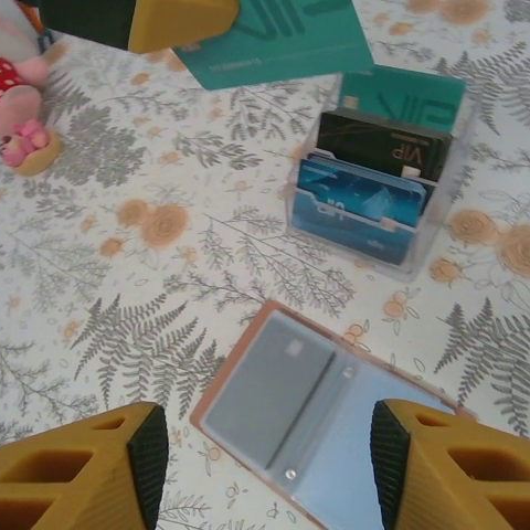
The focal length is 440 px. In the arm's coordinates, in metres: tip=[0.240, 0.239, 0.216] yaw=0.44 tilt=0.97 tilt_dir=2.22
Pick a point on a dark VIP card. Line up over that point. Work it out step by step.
Dark VIP card: pixel (394, 148)
Where the gripper would land: (369, 466)
Error right in the picture ≈ 0.044 m
Error up in the picture ≈ 0.193 m
Picture right, in the arm's axes = (cos(yaw), sin(yaw)) = (cos(0.44), sin(0.44)) = (0.905, 0.426)
Picture up, in the arm's axes = (-sin(yaw), cos(yaw)) = (-0.426, 0.905)
Move = error right × picture right + error up × picture up = 0.044 × (0.905, 0.426) + 0.193 × (-0.426, 0.905) = (-0.042, 0.193) m
Goal = tip + move = (0.240, 0.239) + (-0.042, 0.193) = (0.198, 0.432) m
Length of the move = √((-0.042)² + 0.193²) = 0.198 m
Lined up already (within 0.02 m)? 0.198 ≥ 0.02, so no
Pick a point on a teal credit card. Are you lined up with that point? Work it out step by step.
Teal credit card: pixel (279, 39)
Where the gripper would land: (369, 466)
Error right in the picture ≈ 0.002 m
Error up in the picture ≈ 0.143 m
Picture right, in the arm's axes = (cos(yaw), sin(yaw)) = (cos(0.44), sin(0.44)) = (0.905, 0.426)
Picture up, in the arm's axes = (-sin(yaw), cos(yaw)) = (-0.426, 0.905)
Move = error right × picture right + error up × picture up = 0.002 × (0.905, 0.426) + 0.143 × (-0.426, 0.905) = (-0.059, 0.130) m
Goal = tip + move = (0.240, 0.239) + (-0.059, 0.130) = (0.181, 0.369) m
Length of the move = √((-0.059)² + 0.130²) = 0.143 m
Lined up (within 0.02 m)? 0.143 ≥ 0.02, so no
